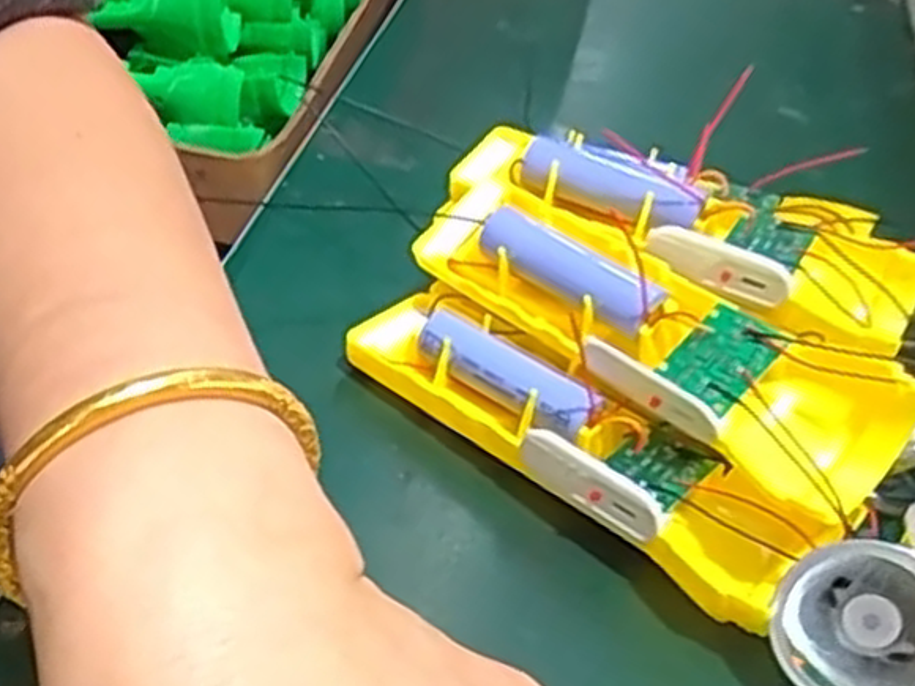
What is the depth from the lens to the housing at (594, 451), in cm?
34.0
